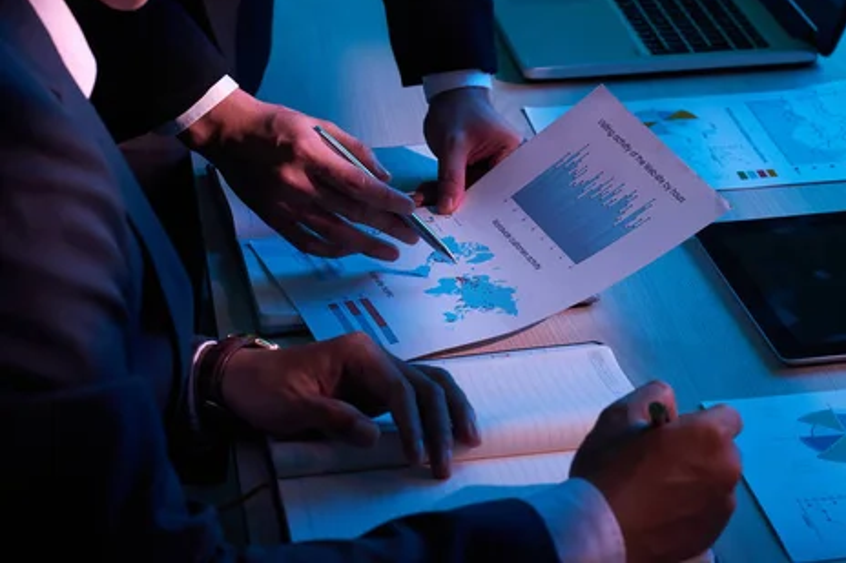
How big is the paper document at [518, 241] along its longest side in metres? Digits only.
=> 0.26
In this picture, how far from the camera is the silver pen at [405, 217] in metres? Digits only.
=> 1.45
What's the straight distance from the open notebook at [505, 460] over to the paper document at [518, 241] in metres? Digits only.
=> 0.20
